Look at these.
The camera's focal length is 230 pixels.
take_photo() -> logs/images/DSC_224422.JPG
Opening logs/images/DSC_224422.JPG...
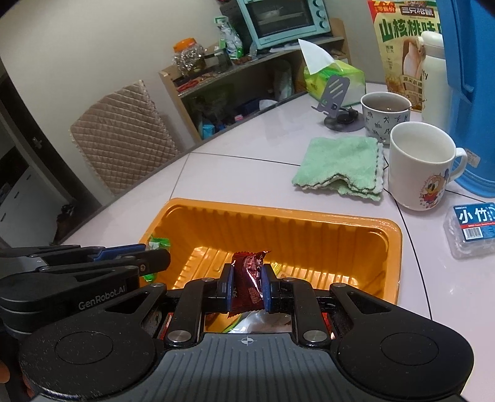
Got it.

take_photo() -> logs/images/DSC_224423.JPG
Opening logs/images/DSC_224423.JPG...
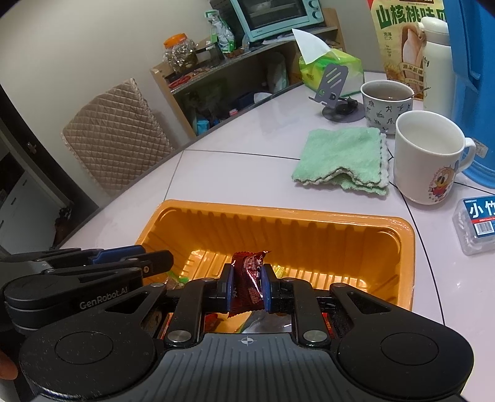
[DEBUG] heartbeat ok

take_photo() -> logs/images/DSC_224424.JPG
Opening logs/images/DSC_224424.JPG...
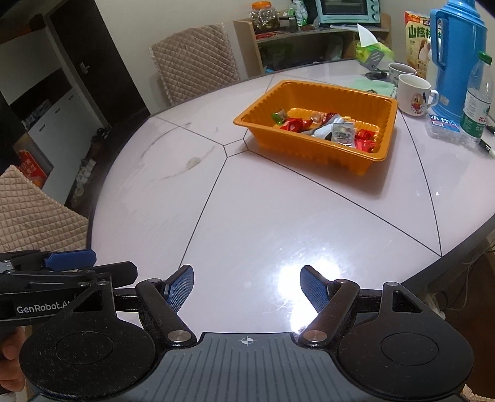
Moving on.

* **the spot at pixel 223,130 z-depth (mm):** 517
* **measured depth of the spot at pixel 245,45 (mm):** 1086
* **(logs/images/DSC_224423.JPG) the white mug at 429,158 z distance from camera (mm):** 161
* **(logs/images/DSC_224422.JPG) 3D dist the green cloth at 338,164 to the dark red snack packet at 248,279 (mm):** 228
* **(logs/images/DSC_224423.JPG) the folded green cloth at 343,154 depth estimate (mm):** 273
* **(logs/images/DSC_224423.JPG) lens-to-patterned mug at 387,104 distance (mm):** 250
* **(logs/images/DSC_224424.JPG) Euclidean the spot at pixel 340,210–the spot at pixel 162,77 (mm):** 1220
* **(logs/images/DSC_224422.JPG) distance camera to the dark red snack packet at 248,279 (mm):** 135
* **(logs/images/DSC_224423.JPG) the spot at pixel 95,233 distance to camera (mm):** 426
